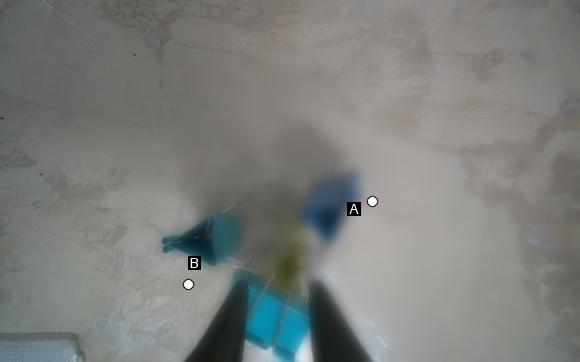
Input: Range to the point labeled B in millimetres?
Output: 152 mm.
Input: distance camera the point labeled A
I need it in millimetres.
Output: 152 mm.
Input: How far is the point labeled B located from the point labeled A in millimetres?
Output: 150 mm.
